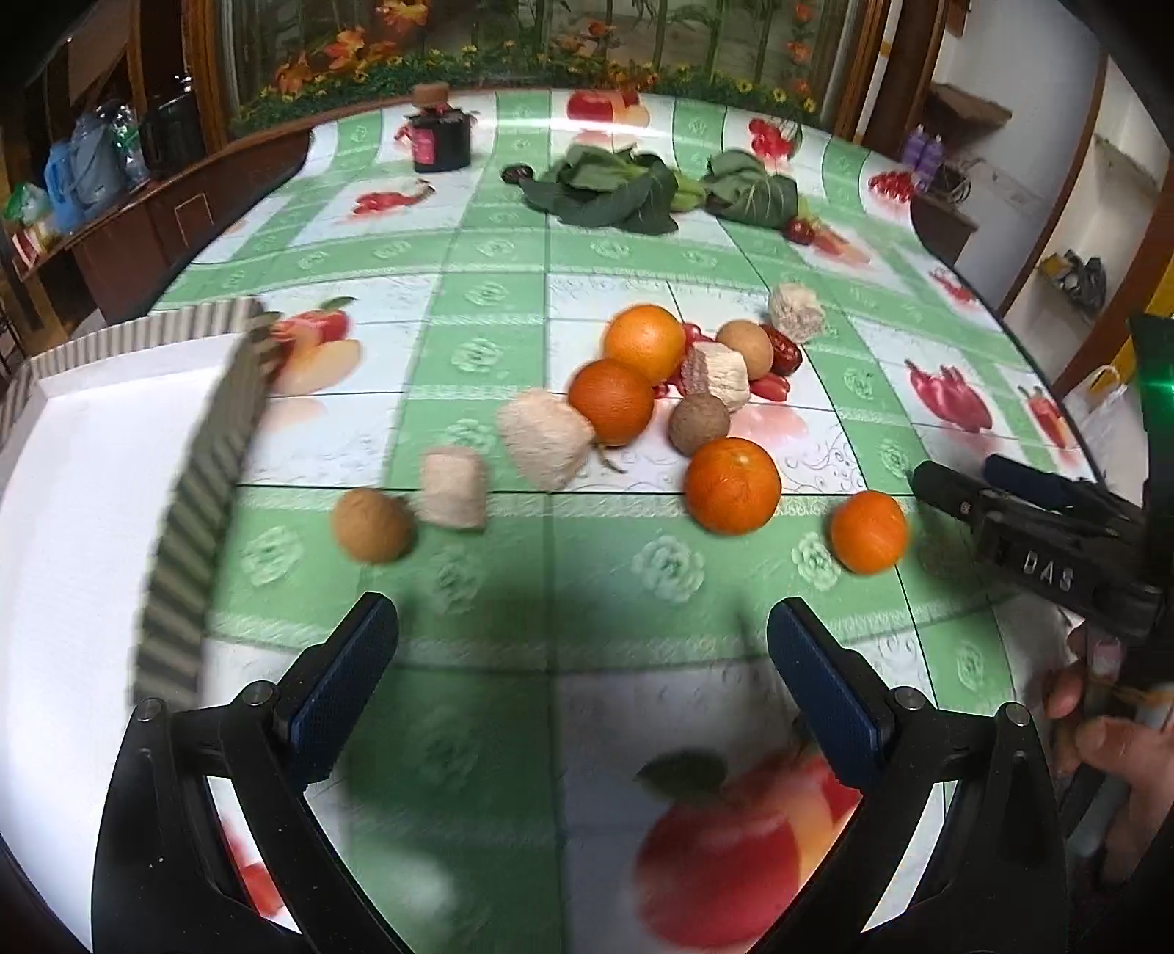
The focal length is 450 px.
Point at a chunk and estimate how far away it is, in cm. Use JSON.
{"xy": [455, 487], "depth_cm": 12.5}
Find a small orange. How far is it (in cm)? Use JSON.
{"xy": [867, 532], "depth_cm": 13.1}
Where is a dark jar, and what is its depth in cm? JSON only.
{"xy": [440, 134], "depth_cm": 30.0}
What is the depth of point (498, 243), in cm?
24.7
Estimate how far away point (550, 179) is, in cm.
30.8
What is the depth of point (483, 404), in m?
0.171
